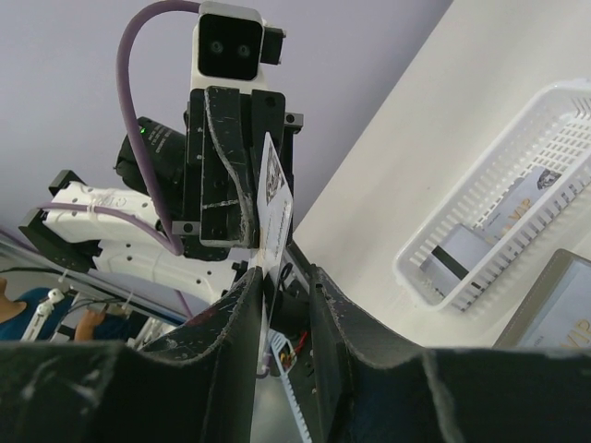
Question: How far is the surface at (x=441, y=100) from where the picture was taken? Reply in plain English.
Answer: Depth: 60.2 cm.

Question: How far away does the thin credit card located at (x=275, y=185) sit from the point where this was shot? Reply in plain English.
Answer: Roughly 13.0 cm from the viewpoint.

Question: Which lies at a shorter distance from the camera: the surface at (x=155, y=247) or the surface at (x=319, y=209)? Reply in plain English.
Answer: The nearer one is the surface at (x=155, y=247).

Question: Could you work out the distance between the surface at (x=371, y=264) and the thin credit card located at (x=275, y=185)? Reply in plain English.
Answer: ~43.8 cm

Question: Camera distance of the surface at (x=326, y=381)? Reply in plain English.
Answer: 8.9 cm.

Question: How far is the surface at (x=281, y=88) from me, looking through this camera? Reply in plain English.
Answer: I'd say 77.5 cm.

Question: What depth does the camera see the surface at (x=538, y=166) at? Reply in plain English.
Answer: That's 38.7 cm.

